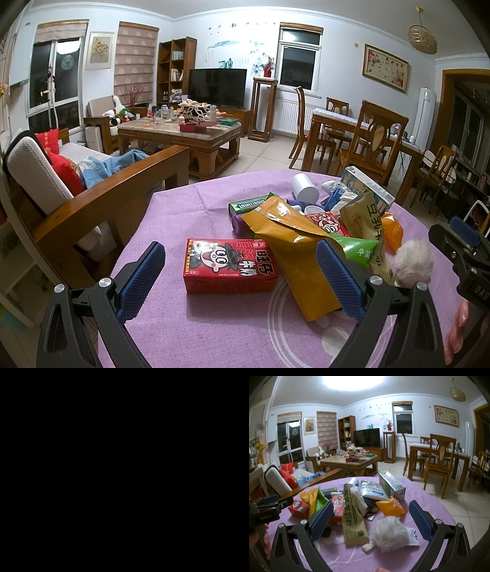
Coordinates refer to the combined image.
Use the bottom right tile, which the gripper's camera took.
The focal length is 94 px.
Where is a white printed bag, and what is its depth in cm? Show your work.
Location: (374, 489)
Edge pixels: (359, 487), (385, 493)
Size in pixels = sqrt((385 - 359)**2 + (493 - 487)**2) = 27 px
Physical size ~ 8.5 cm
Depth = focal length * physical size / size in pixels = 94 * 8.5 / 27 = 29.6 cm
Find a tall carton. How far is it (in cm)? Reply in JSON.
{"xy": [391, 485], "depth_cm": 26.7}
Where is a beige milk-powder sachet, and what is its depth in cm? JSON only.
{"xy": [353, 516], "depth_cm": 18.6}
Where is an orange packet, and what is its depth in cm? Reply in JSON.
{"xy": [391, 507], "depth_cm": 20.9}
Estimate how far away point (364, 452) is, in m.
2.379
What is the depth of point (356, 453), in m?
2.351
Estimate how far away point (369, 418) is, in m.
3.682
